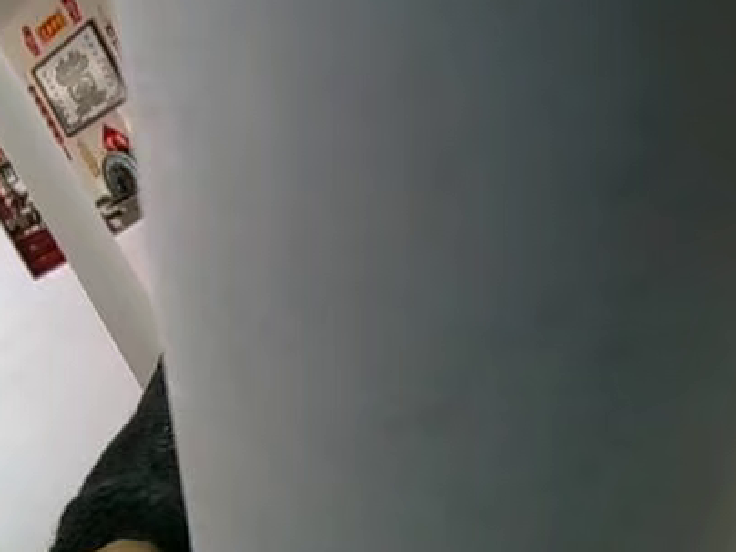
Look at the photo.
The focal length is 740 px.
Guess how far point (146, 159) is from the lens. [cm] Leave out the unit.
5.3
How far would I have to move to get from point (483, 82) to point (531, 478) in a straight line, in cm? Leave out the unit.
2.8
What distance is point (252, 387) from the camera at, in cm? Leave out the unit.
5.3
